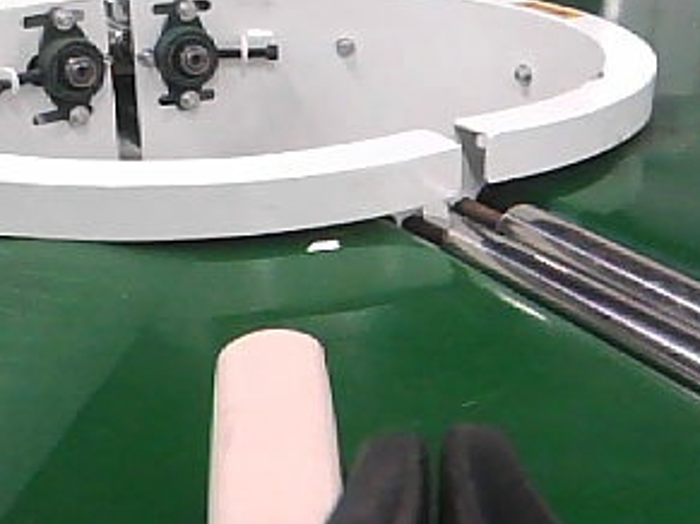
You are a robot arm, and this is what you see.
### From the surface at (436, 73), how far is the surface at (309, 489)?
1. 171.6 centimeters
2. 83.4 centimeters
2

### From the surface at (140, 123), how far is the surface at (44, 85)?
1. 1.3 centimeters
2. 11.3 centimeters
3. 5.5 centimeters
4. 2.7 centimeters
2

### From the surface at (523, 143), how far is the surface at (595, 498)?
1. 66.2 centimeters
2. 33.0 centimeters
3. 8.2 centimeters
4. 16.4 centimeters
2

